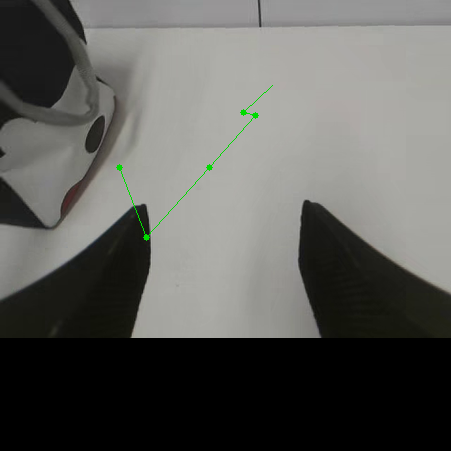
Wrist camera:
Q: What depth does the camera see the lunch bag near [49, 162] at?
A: 14.6in
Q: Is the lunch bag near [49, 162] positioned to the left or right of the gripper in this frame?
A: Left
